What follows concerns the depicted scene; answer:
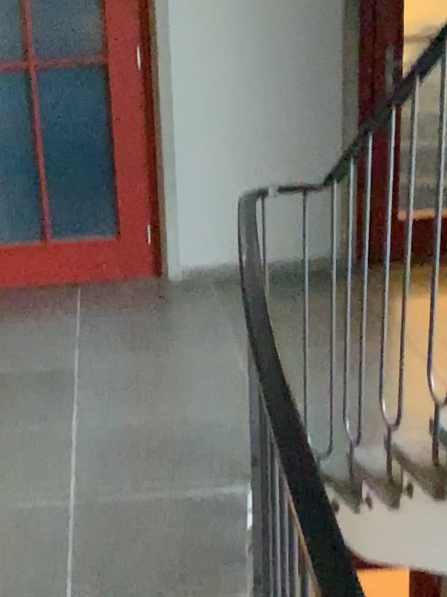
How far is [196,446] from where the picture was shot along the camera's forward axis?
13.3 ft

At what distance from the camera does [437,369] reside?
465 cm

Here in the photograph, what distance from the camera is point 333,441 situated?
3445 millimetres

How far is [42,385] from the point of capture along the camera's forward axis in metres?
4.72

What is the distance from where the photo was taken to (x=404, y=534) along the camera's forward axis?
9.25ft

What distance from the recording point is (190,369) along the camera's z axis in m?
4.85
